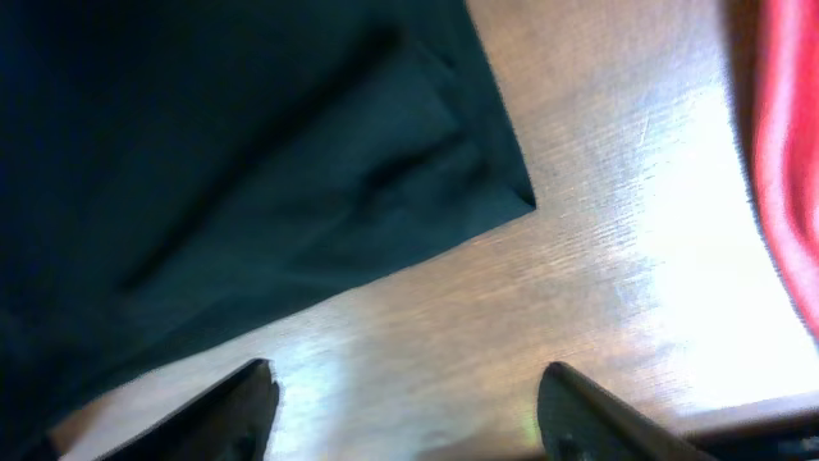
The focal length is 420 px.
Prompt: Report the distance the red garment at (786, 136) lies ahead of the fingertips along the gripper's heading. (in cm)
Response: 9 cm

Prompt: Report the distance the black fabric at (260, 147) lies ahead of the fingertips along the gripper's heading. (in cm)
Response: 14 cm

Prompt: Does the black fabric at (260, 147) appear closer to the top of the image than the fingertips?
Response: Yes

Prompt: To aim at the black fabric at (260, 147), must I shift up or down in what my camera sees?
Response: Up

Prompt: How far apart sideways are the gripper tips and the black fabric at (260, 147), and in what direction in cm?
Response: Left by 7 cm

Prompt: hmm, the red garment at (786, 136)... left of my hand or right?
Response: Right

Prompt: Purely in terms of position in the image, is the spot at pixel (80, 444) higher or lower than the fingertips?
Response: Lower

